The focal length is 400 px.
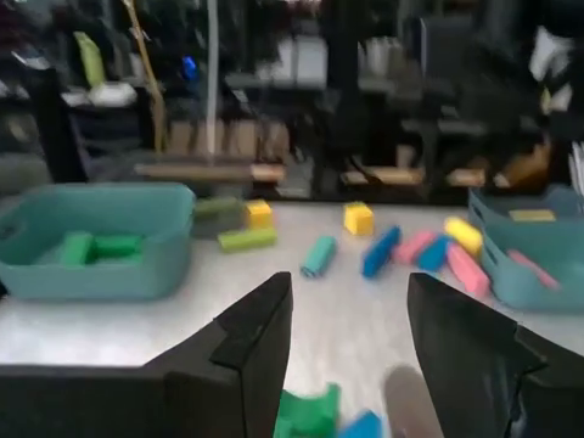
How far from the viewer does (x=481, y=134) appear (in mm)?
573

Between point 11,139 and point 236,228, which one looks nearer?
point 236,228

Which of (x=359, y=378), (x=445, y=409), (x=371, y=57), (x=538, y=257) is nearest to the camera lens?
(x=445, y=409)

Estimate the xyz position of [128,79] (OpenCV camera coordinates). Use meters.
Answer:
(-0.870, -0.741, 2.117)

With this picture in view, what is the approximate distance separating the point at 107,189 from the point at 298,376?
0.337 metres

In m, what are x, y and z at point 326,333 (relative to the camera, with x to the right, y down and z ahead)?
(0.033, 0.110, 0.375)

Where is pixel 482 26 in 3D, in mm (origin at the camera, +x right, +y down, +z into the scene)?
(168, -170, 341)

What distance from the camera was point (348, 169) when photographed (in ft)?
2.171

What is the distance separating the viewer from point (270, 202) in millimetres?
634

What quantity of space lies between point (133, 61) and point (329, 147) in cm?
201.7

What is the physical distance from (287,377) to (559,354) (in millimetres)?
296

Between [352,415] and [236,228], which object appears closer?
[352,415]

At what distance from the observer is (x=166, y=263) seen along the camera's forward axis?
0.410m

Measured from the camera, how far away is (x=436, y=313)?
8.3 centimetres

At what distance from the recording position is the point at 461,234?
19.27 inches

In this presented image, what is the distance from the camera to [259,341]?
6.9cm

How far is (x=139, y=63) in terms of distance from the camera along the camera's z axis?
86.63 inches

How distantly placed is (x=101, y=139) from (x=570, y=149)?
8.918 ft

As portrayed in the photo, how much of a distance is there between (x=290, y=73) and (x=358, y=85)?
373 millimetres

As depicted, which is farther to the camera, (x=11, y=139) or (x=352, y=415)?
(x=11, y=139)

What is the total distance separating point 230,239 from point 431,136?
0.269m

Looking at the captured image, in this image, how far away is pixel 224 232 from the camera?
533 mm

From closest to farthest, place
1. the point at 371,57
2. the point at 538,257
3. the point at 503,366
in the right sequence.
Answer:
1. the point at 503,366
2. the point at 538,257
3. the point at 371,57
